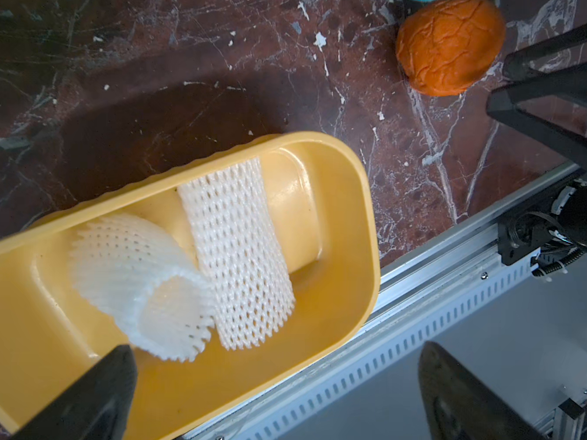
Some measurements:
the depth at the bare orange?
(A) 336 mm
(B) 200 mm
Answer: B
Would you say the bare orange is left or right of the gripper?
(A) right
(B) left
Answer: A
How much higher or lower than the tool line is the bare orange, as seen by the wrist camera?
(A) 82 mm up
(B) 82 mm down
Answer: A
